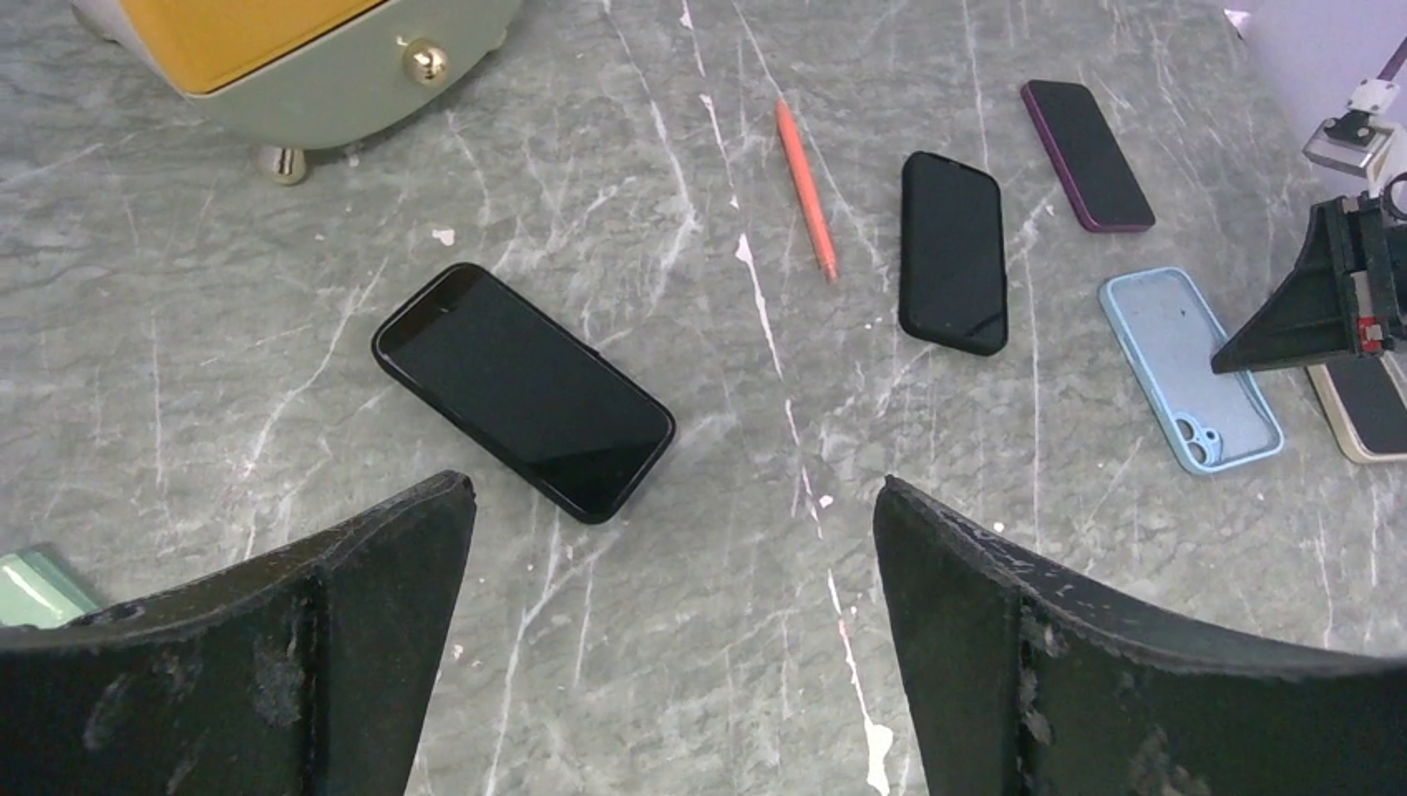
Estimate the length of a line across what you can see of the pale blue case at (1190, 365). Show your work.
Actual size ≈ 15.5 cm
Edge pixels: (1143, 272), (1239, 463)
Apparent size = √((1239 - 1143)² + (463 - 272)²) = 214 px
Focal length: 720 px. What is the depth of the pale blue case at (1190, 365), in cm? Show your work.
Distance = focal length · actual size / apparent size = 720 · 15.5 / 214 = 52.1 cm
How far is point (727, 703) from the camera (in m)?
0.35
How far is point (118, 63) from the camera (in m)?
0.39
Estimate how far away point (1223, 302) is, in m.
0.56
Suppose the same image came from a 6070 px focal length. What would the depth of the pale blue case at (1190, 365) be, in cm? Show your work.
Distance = focal length · actual size / apparent size = 6070 · 15.5 / 214 = 439.6 cm
